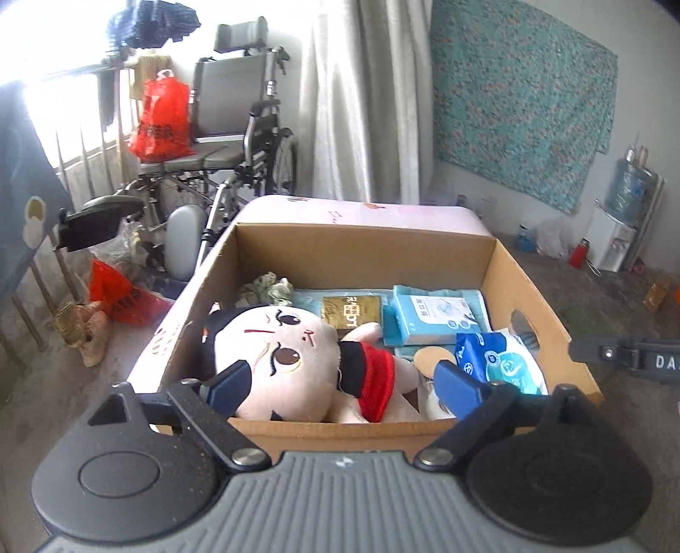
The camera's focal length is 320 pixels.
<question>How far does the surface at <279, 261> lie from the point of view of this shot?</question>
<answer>428 mm</answer>
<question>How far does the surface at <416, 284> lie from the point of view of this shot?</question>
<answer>440 mm</answer>
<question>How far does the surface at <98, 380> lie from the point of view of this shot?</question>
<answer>805 mm</answer>
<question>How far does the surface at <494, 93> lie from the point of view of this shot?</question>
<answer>1307 mm</answer>
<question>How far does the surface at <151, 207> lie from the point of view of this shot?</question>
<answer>1209 mm</answer>
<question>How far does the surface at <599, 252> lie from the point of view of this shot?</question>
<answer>1569 mm</answer>
